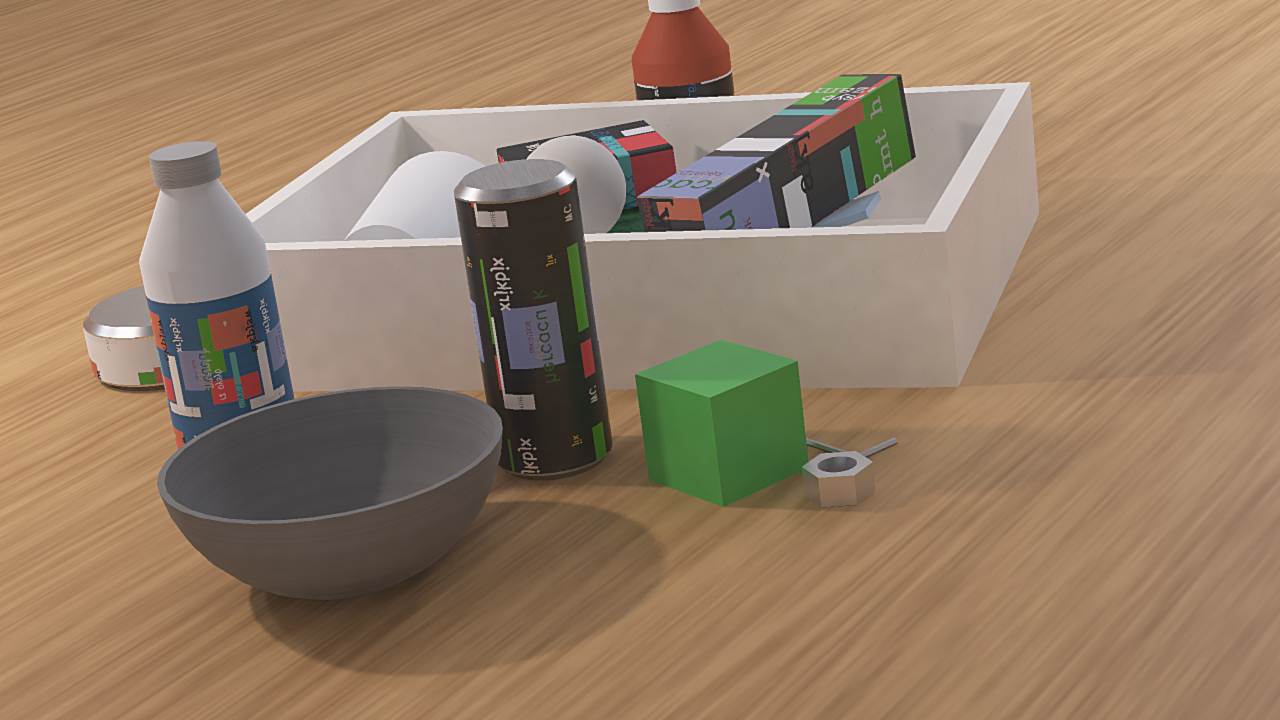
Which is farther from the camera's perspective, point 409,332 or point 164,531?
point 409,332

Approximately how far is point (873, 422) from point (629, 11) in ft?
3.193

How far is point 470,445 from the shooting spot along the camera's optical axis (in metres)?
1.004

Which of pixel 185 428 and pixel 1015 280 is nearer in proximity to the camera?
pixel 185 428

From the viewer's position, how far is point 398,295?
116.0cm

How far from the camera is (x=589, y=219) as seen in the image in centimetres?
121.1

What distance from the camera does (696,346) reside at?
112.3cm

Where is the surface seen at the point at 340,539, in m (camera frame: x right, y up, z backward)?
(-0.114, -0.069, -0.908)

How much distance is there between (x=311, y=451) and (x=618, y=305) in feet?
0.578

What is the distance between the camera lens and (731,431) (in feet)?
3.251

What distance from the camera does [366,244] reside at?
1.160m

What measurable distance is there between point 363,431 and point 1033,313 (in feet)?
1.138

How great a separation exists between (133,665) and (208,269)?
0.200 metres

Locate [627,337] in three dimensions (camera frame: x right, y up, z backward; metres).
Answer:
(-0.006, 0.011, -1.132)

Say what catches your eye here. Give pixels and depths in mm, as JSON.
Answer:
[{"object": "cube", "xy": [722, 421], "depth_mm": 987}, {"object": "bowl", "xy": [335, 476], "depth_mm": 1029}]

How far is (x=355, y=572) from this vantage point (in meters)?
0.924

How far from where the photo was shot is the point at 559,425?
1035 millimetres

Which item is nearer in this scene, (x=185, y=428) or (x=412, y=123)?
(x=185, y=428)
